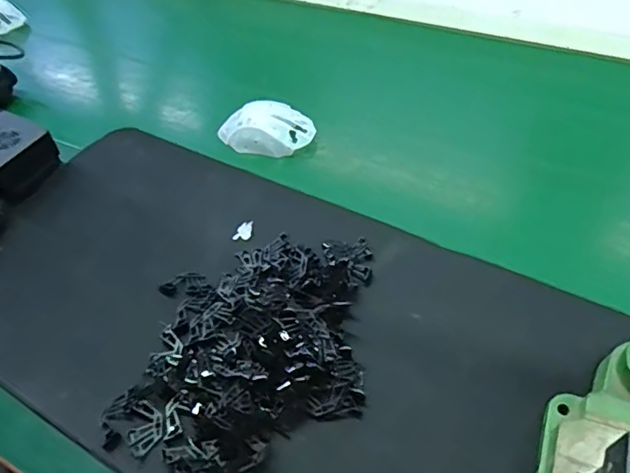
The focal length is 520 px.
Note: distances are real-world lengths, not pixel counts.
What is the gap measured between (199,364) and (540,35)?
61.9cm

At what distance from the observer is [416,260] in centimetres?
48.9

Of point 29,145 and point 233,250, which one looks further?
point 29,145

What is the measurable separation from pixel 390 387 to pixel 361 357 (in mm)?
32

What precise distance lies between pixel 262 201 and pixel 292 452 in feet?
0.806

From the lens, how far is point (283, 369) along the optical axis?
40.2cm

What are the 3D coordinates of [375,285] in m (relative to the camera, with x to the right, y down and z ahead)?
(0.054, 0.043, 0.463)

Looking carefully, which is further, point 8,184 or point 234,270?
point 8,184

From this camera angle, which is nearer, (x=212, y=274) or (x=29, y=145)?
(x=212, y=274)

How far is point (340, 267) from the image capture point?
0.465 meters

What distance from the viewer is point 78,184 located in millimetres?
575

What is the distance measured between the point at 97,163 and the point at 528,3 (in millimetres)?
641

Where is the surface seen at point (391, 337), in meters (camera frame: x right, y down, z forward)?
(0.063, 0.084, 0.433)

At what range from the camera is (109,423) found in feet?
1.351

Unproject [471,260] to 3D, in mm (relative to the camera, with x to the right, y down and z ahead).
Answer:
(147, 23, 492)

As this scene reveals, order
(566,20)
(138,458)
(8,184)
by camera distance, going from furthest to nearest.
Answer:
(566,20), (8,184), (138,458)

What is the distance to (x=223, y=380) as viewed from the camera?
1.360 feet

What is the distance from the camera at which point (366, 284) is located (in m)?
0.463

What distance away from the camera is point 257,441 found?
377mm

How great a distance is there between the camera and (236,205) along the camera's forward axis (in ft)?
1.748

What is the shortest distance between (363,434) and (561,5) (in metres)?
0.682

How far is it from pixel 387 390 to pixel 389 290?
91 mm

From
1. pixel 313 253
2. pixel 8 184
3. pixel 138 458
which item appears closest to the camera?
pixel 138 458
